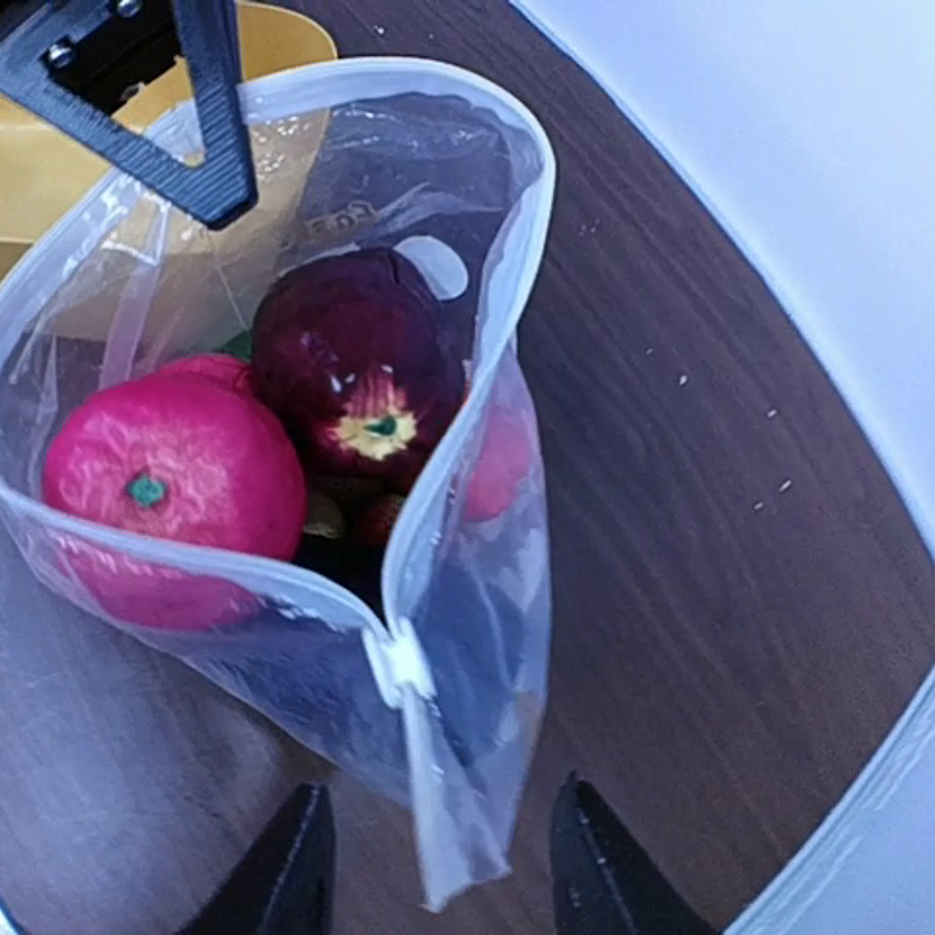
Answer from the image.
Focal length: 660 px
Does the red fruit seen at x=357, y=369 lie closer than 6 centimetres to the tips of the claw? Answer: no
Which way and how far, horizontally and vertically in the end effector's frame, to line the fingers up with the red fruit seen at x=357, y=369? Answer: left: 2.2 centimetres, up: 3.8 centimetres
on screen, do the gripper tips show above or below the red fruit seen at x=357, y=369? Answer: below
